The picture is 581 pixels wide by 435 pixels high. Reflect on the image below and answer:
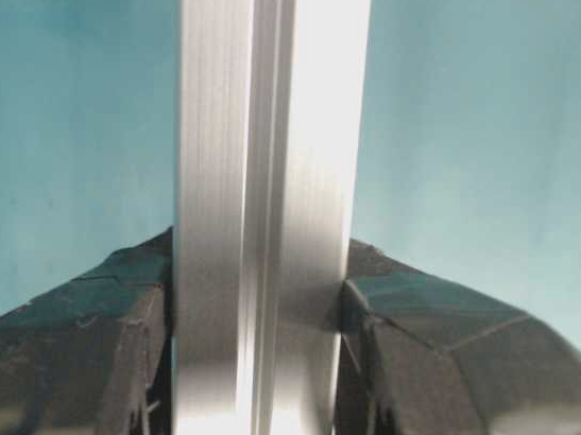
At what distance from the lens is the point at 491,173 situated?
0.36 metres

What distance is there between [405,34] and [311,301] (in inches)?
10.09

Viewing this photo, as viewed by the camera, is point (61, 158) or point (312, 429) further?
point (61, 158)

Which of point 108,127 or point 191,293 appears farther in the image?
point 108,127

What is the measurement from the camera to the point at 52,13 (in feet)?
1.08

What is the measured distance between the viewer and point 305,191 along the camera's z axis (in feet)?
0.37

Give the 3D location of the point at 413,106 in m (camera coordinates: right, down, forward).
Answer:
(0.064, -0.058, 0.353)

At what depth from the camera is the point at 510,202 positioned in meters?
0.37

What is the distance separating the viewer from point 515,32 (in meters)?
0.34

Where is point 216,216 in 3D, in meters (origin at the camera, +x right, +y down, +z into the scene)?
(-0.012, 0.000, 0.112)

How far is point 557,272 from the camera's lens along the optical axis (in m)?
0.38

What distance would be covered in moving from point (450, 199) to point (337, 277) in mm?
264

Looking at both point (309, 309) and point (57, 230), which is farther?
point (57, 230)

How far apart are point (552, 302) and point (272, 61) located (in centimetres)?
32.2

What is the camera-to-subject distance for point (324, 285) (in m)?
0.12

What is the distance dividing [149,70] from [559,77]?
0.21m

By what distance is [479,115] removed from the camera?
1.167 ft
